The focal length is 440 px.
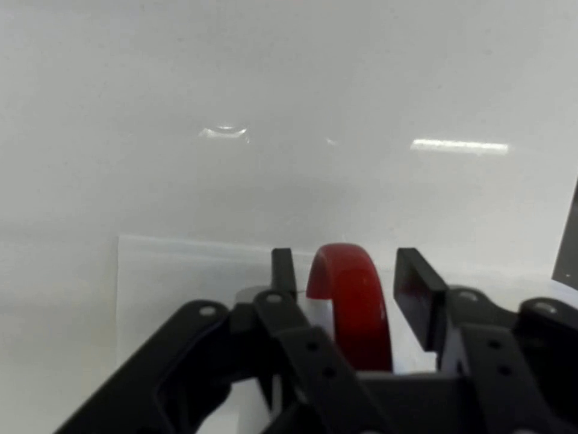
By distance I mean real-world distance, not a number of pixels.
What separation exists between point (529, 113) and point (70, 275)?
0.238 m

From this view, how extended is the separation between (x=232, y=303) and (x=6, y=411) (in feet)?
0.477

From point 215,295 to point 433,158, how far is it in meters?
0.128

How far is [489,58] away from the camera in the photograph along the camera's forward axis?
20.6 cm

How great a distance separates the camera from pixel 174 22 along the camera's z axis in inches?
7.61

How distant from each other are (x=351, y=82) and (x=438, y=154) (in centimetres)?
5.4

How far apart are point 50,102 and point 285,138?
0.360 feet

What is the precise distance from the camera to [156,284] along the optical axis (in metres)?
0.225

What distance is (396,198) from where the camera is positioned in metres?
0.221

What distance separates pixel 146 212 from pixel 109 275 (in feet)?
0.130

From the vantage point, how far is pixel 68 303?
225 millimetres

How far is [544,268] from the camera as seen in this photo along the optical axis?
0.782 feet

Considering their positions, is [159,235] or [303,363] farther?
[159,235]

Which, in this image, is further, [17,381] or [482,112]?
[17,381]

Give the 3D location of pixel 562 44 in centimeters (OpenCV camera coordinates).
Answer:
(12.3, -7.8, 20.7)

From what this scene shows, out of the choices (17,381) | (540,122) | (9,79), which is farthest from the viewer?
(17,381)

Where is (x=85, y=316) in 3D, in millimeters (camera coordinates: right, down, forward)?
(-107, 53, 227)

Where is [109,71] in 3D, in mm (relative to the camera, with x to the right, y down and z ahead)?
(-81, -66, 197)

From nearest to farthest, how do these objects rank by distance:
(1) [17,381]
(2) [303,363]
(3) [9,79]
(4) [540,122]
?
1. (2) [303,363]
2. (3) [9,79]
3. (4) [540,122]
4. (1) [17,381]

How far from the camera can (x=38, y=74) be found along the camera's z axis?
195 mm

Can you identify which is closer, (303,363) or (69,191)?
(303,363)

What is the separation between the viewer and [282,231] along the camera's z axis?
22.2 centimetres

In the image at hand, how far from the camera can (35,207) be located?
210 millimetres
